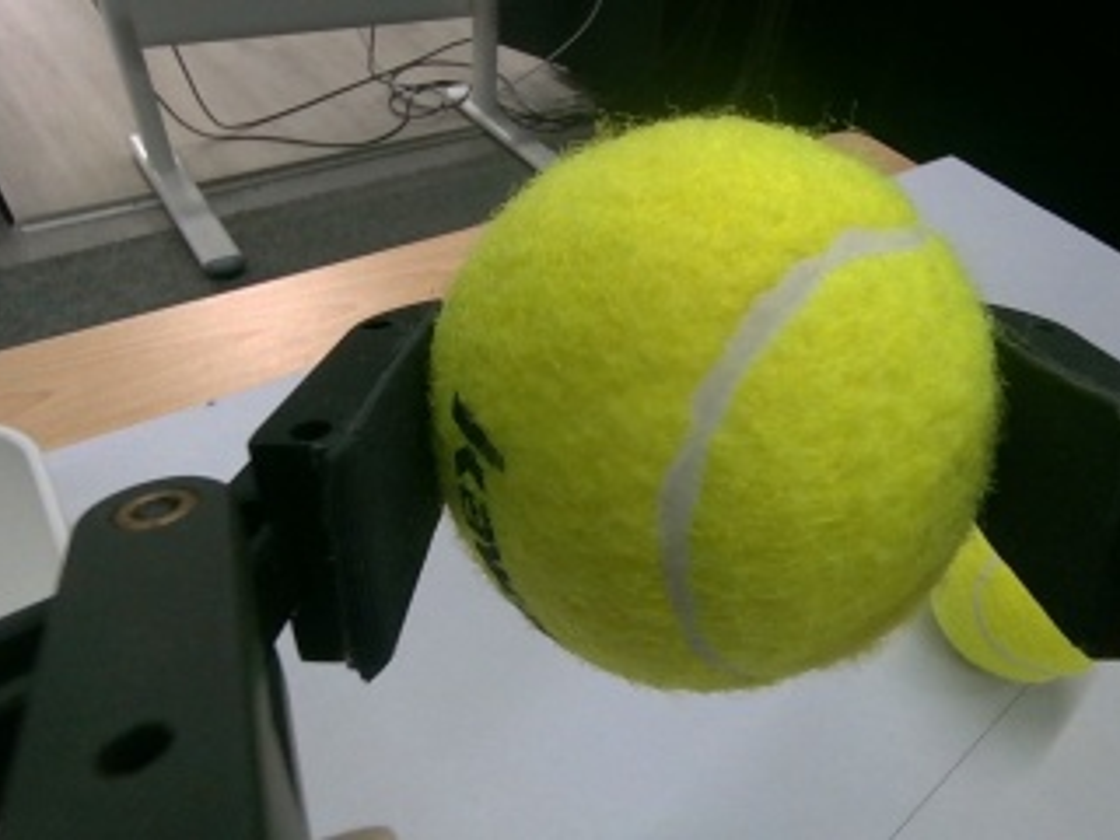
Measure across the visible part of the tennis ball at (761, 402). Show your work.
Real size ≈ 6.6 cm
Endpoints: (432, 402), (995, 402)
Size in pixels = 995 − 432 = 563 px
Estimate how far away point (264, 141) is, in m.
1.833
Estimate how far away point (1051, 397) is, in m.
0.089
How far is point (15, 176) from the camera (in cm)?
156.6
